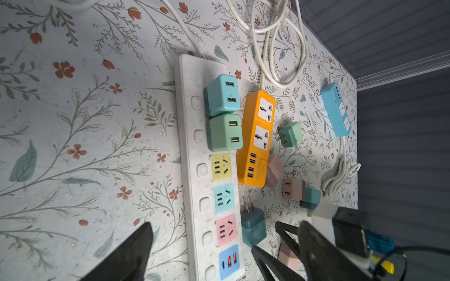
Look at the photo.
1. Could you work out how far sideways the hand has to go to line up with the long white plastic power strip at (192, 136)? Use a full sentence.
Laterally, the long white plastic power strip at (192, 136) lies away from the gripper tips by 0.041 m to the left.
2. What left-right shift would put the TCP in line with the pastel teal cube plug at (221, 94)? Use a full sentence.
The lateral shift required before the jaws line up with the pastel teal cube plug at (221, 94) is 0.003 m to the left.
3. Please give the horizontal and the vertical move that line up the jaws with the mint green cube plug at (224, 133). Use a full sentence.
The in-plane displacement between the gripper axis and the mint green cube plug at (224, 133) amounts to 0.000 m to the left and 0.013 m up.
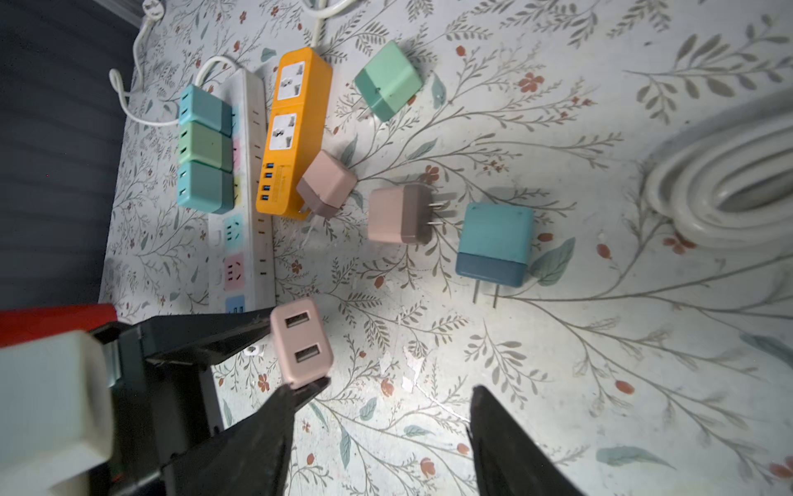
4. Could you work out how far sideways the hand has to go to line up with the white power strip at (257, 142)? Use a full sentence.
Laterally, the white power strip at (257, 142) lies away from the gripper tips by 0.151 m to the left.
5. What left-right shift would put the TCP in line with the pink plug at (300, 348)? Use a full sentence.
The lateral shift required before the jaws line up with the pink plug at (300, 348) is 0.045 m to the left.
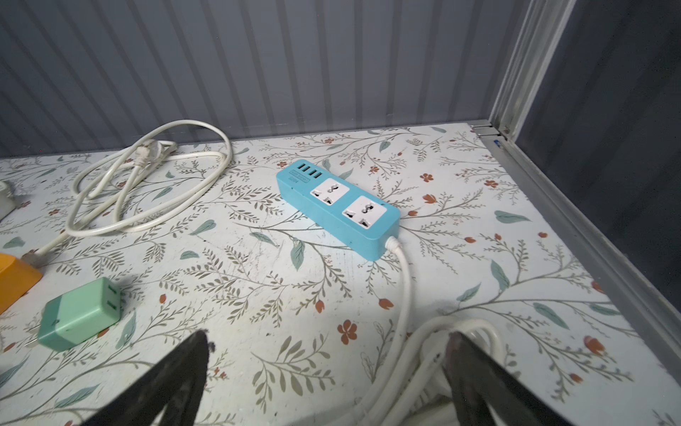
6. Could you work out how far sideways the hand has to go to line up with the mint-green cube plug at (79, 314)? Use a full sentence.
Laterally, the mint-green cube plug at (79, 314) lies away from the gripper tips by 0.211 m to the left.
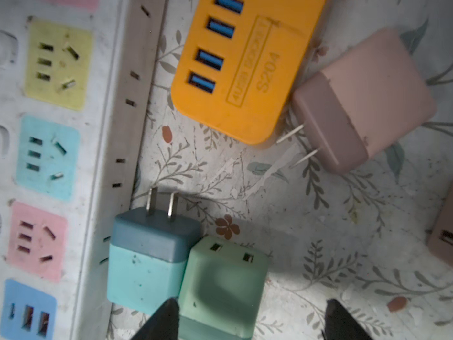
7. Could you work out how far sideways the hand has to go to line up with the loose teal plug at (146, 256)? Use a full sentence.
Laterally, the loose teal plug at (146, 256) lies away from the gripper tips by 0.054 m to the left.
